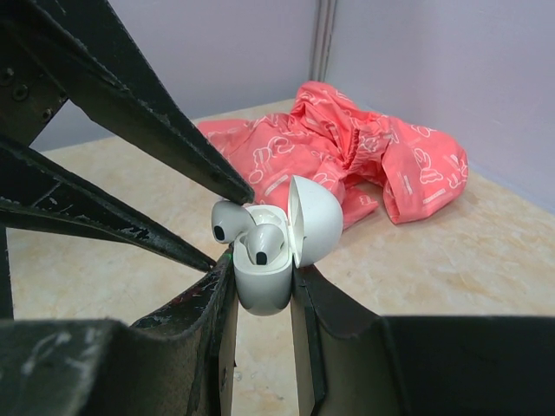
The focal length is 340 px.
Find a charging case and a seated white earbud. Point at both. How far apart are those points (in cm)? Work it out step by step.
Charging case: pixel (310, 225), depth: about 10.8 cm
Seated white earbud: pixel (231, 220), depth: about 12.3 cm
Gap in the image plane: about 2.7 cm
Depth gap = 12.3 - 10.8 = 1.5 cm
Distance = sqrt(gap in the image plane^2 + depth gap^2) = sqrt(2.7^2 + 1.5^2) = 3.1 cm
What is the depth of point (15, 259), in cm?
40.0
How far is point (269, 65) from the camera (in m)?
0.811
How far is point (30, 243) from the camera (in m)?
0.421
